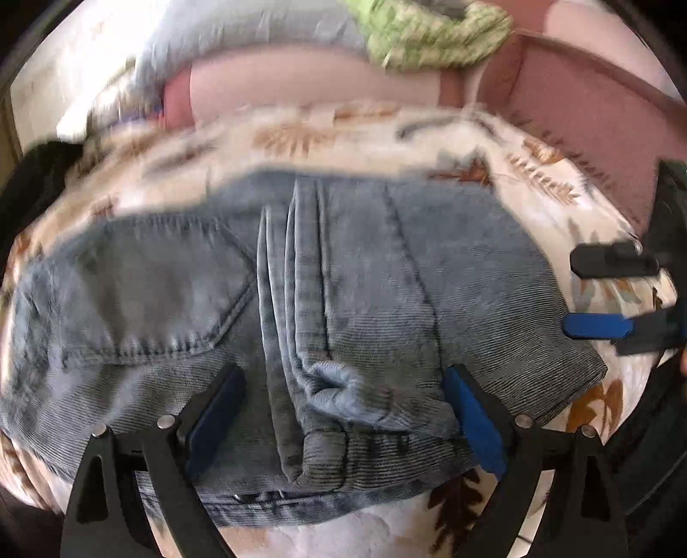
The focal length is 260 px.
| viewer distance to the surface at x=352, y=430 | 0.089 metres. |
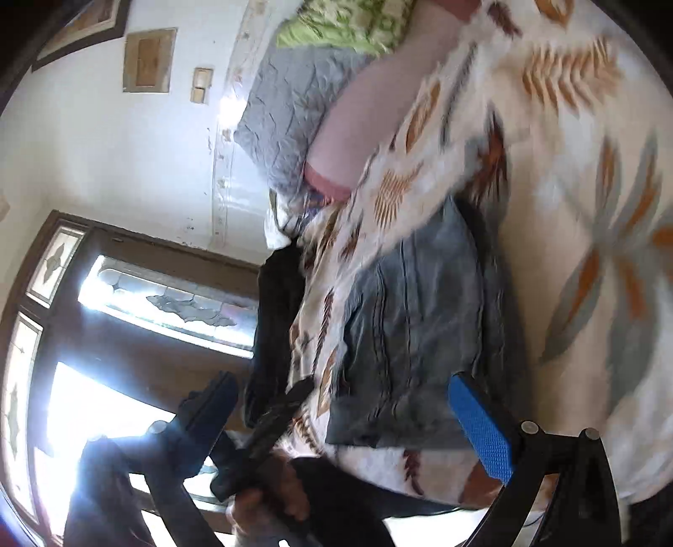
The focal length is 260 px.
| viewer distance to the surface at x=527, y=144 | 0.154 metres. |
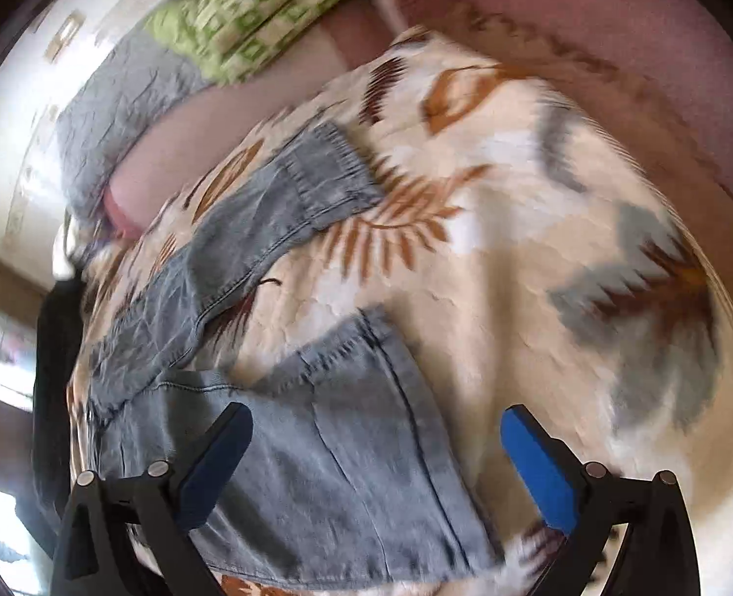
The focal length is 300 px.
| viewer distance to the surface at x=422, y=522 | 0.134 metres. |
